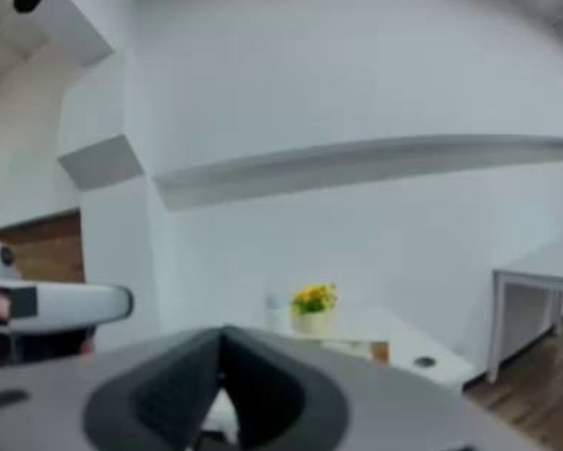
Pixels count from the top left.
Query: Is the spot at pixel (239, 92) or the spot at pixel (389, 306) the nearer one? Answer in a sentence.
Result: Comparing the spot at pixel (239, 92) and the spot at pixel (389, 306), the smaller distance from the camera belongs to the spot at pixel (239, 92).
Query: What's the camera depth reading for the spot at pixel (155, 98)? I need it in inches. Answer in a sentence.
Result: The spot at pixel (155, 98) sits 33.3 inches from the camera.
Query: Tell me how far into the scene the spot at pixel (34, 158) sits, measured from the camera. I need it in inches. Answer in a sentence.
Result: Looking through the camera, the spot at pixel (34, 158) is about 30.8 inches away.
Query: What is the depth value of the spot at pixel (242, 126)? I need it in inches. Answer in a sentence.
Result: The picture puts the spot at pixel (242, 126) at a depth of 33.9 inches.
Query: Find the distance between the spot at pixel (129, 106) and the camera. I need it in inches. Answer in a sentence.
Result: The range from the camera to the spot at pixel (129, 106) is 27.3 inches.
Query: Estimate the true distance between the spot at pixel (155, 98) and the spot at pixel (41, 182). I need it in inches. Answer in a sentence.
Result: The distance from the spot at pixel (155, 98) to the spot at pixel (41, 182) is 34.5 inches.
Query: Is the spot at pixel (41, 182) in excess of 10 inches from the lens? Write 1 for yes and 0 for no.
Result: 1
